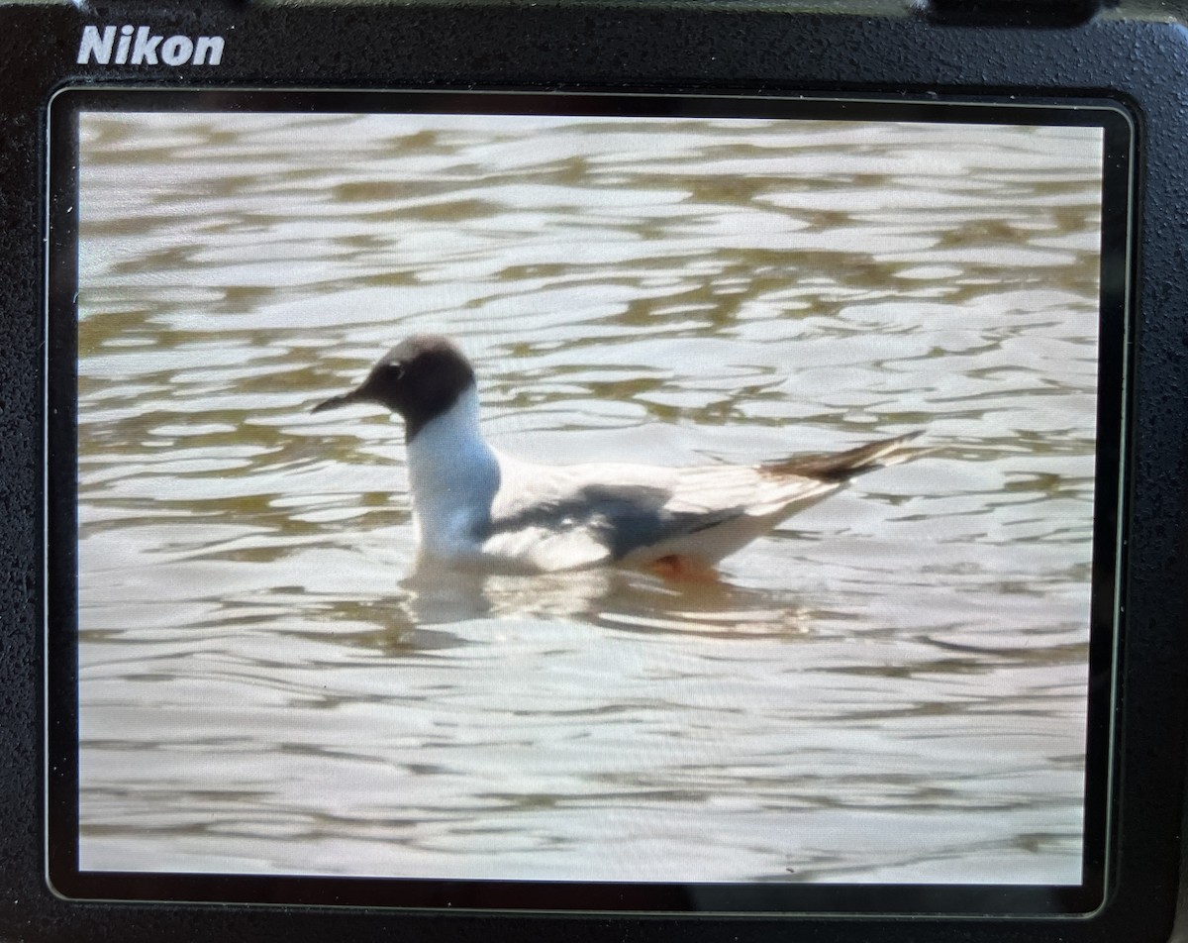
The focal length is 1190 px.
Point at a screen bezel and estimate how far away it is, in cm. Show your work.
Position in the image: (611, 894)
Endpoints: (53, 537), (1118, 528)
Apparent size = sqrt((1118 - 53)**2 + (537 - 528)**2) = 1065 px
Actual size ~ 6.5 cm
Depth = focal length * actual size / apparent size = 1190 * 6.5 / 1065 = 7.3 cm
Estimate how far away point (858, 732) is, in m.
0.073
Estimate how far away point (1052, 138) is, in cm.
7.3
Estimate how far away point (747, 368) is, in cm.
7.2
